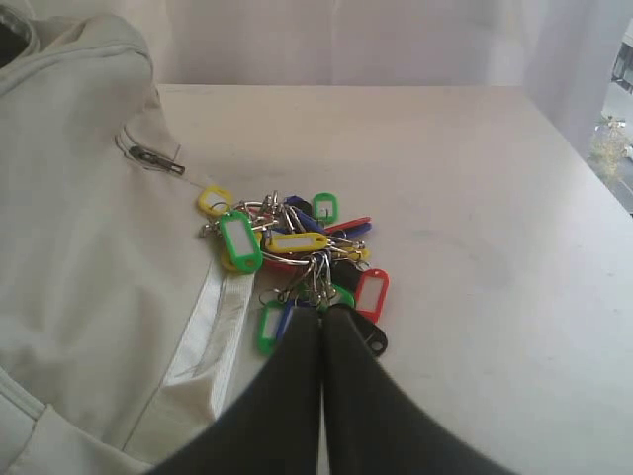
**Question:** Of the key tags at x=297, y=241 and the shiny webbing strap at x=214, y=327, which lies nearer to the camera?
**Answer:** the shiny webbing strap

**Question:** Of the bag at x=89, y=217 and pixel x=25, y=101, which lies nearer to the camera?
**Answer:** pixel x=25, y=101

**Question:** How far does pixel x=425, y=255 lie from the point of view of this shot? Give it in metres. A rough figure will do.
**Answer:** 0.40 metres

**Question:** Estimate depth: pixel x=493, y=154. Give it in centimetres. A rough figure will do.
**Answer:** 53 centimetres

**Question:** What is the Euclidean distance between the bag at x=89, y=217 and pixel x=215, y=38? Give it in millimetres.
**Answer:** 513 millimetres

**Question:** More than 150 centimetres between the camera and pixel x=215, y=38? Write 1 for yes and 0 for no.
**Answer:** 0

